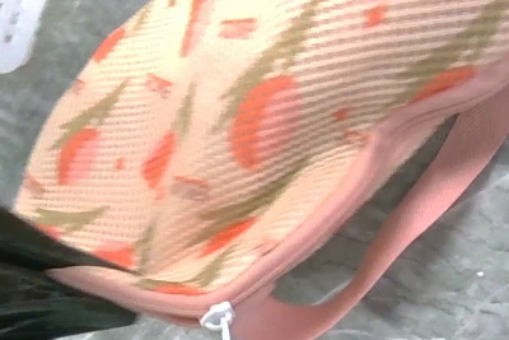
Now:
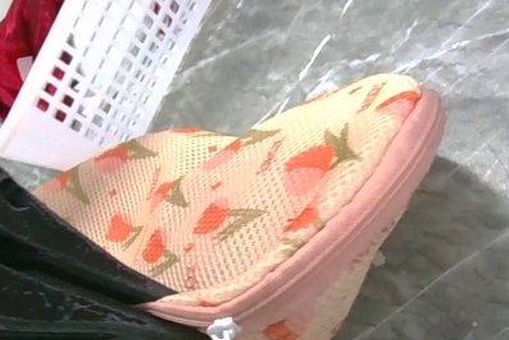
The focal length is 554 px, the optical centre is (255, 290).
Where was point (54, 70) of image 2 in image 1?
out of view
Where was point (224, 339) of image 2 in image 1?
moved
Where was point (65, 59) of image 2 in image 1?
out of view
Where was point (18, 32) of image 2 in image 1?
out of view
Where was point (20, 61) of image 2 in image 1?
out of view
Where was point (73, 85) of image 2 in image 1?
out of view
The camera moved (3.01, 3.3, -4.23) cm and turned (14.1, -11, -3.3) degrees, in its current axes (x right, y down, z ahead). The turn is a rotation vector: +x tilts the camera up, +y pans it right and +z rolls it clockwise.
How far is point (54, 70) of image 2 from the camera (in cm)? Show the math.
Same point in image 1: out of view, so can't triangulate
Estimated depth ≈ 32.3 cm
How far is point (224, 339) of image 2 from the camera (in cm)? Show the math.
Same point in image 1: it moved, so can't triangulate
Estimated depth ≈ 15.8 cm
